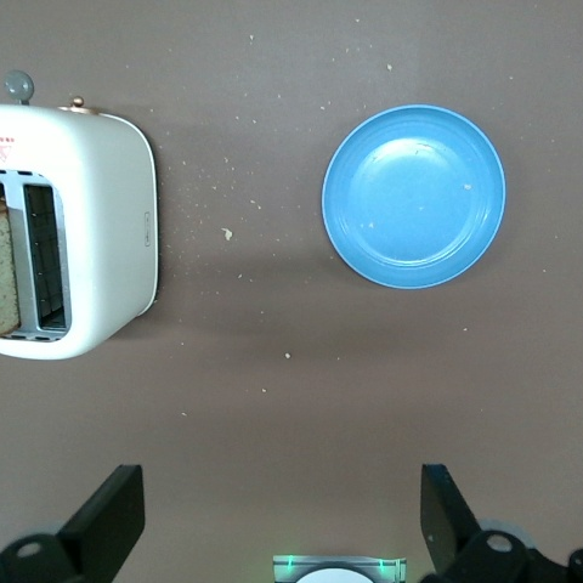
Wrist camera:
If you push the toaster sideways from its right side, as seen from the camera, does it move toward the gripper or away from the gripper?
away from the gripper

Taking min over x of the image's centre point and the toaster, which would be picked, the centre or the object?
the object

